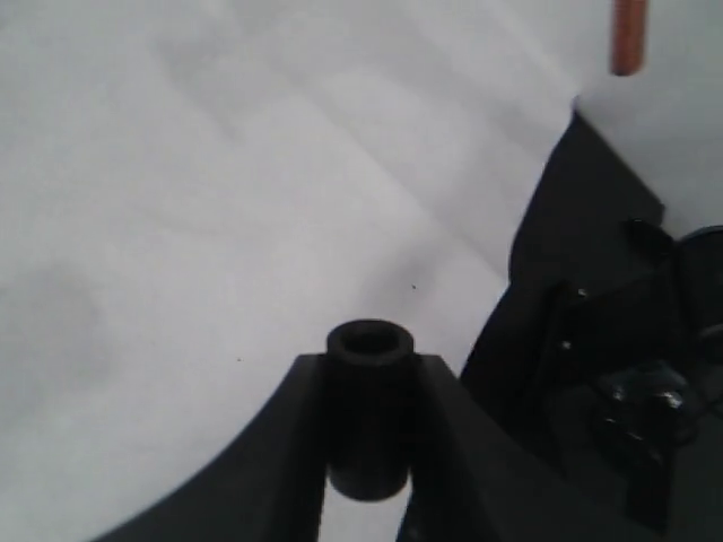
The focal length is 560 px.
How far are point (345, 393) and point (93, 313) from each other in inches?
10.24

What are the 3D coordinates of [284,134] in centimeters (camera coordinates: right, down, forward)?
(-6.4, -9.1, 45.4)

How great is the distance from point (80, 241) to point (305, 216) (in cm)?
16.0

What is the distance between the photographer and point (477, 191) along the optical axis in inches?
22.34

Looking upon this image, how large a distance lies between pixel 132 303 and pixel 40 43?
185mm

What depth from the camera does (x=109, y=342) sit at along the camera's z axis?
312 mm

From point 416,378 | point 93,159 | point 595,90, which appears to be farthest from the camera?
point 595,90

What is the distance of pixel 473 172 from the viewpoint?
0.58m

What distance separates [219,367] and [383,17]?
1.416 feet

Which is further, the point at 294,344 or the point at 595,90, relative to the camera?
the point at 595,90

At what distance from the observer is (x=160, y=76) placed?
410 millimetres

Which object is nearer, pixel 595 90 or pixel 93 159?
pixel 93 159

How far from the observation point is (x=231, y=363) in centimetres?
34.7

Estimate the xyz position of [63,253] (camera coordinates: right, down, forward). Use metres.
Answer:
(-0.169, 0.004, 0.319)

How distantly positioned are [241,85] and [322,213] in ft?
0.41

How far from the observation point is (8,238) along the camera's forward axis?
30.6 cm

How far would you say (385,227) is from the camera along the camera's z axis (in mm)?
476

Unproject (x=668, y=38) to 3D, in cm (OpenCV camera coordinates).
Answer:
(31.7, -21.6, 58.5)

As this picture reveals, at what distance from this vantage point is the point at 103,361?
0.31 meters

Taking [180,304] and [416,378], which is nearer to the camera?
[416,378]

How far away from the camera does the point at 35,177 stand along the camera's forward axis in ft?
1.08

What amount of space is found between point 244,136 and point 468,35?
1.213 ft

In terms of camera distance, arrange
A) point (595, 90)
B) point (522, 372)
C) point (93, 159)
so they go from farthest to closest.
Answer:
point (595, 90), point (522, 372), point (93, 159)
